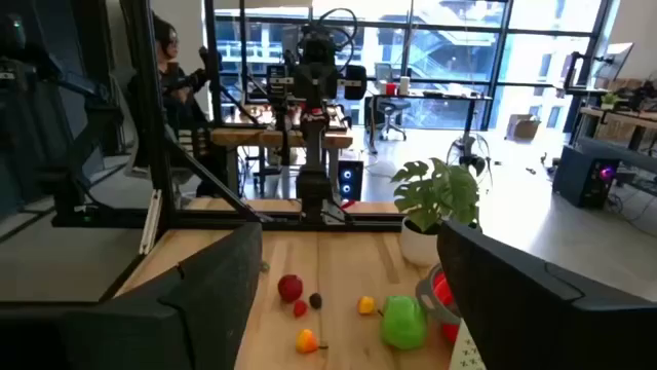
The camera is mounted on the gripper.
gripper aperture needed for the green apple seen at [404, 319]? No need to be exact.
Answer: ~68 mm.
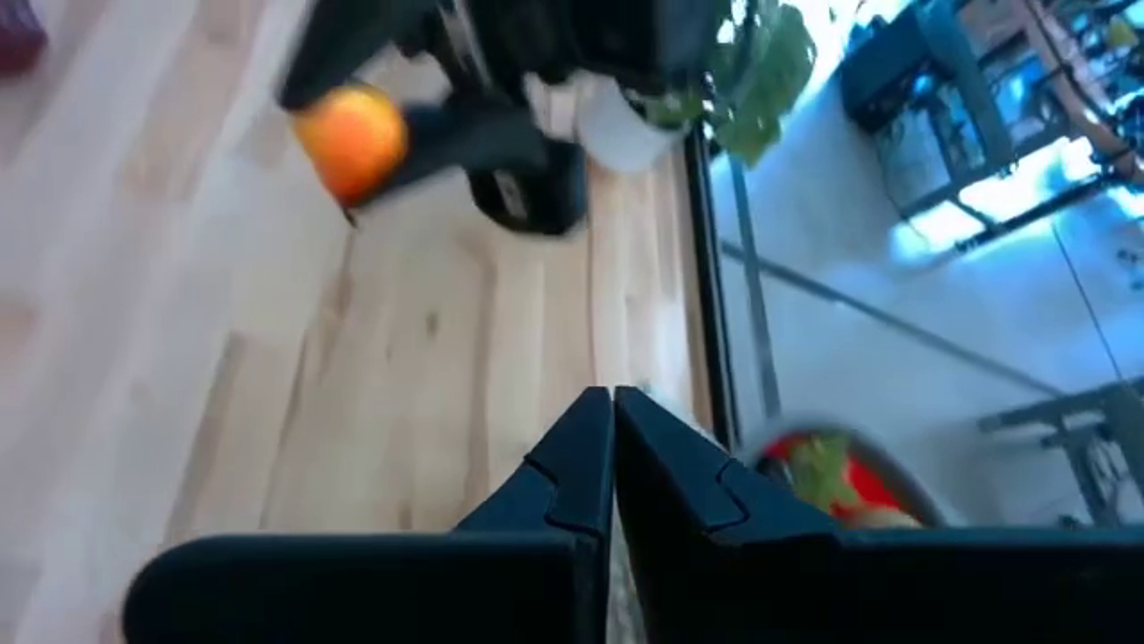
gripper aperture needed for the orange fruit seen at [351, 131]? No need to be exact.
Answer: ~30 mm.
